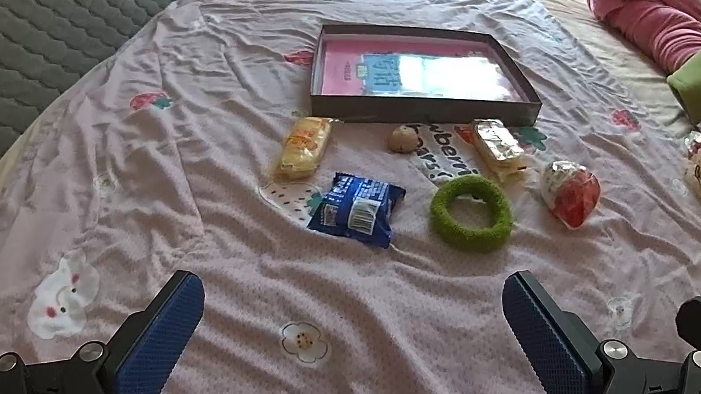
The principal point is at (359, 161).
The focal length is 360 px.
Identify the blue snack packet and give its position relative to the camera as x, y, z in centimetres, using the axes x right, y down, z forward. [0.0, 3.2, 29.9]
